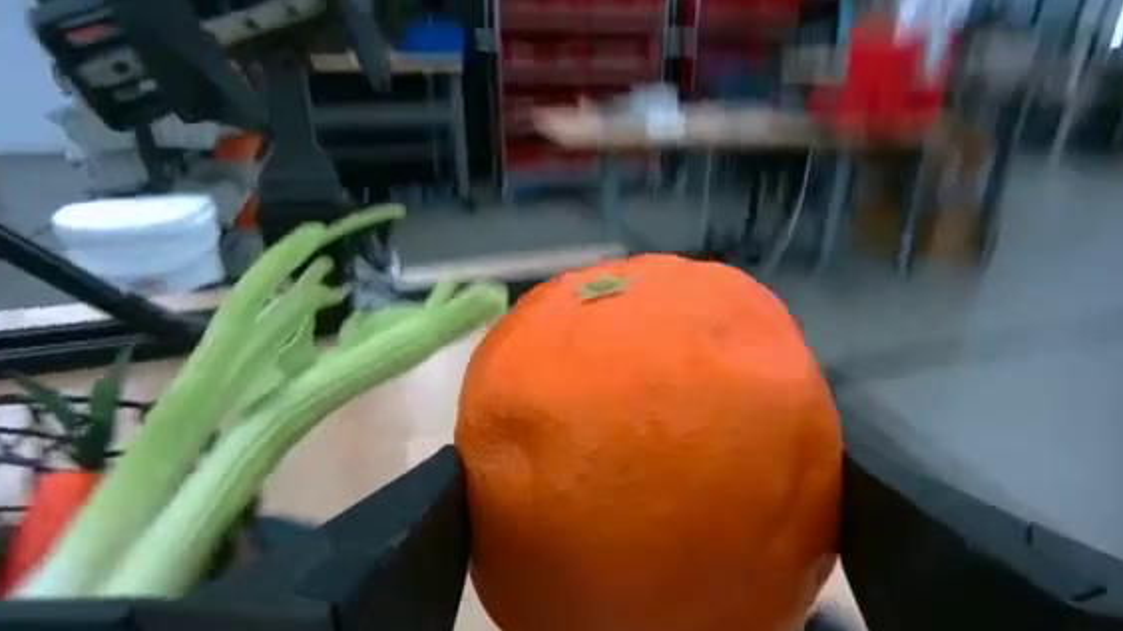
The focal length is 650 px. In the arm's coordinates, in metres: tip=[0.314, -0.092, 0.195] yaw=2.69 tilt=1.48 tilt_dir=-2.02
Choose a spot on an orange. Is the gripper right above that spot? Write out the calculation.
Orange: pixel (654, 464)
Going straight down, the gripper lands at: (644, 465)
Error right in the image ≈ -0.001 m
Error up in the image ≈ -0.023 m
Image right, in the arm's axes = (cos(yaw), sin(yaw)) = (cos(2.69), sin(2.69)) = (-0.900, 0.436)
Image up, in the arm's axes = (-sin(yaw), cos(yaw)) = (-0.436, -0.900)
Move = error right * image right + error up * image up = -0.001 * (-0.900, 0.436) + (-0.023) * (-0.436, -0.900) = (0.011, 0.020) m
Goal = tip + move = (0.314, -0.092) + (0.011, 0.020) = (0.325, -0.072) m
Length of the move = sqrt(0.011^2 + 0.020^2) = 0.023 m
Lined up (within 0.02 m)? 0.023 >= 0.02, so no
